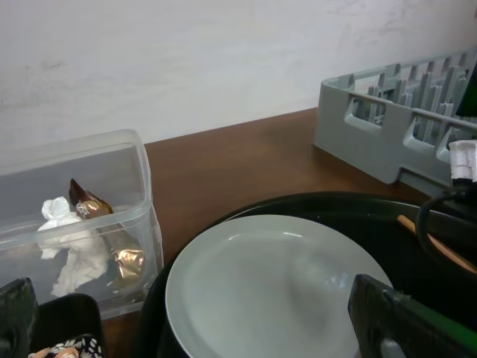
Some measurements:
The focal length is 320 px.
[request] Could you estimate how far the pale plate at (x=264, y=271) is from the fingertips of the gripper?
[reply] 23 centimeters
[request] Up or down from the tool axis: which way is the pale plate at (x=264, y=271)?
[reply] down
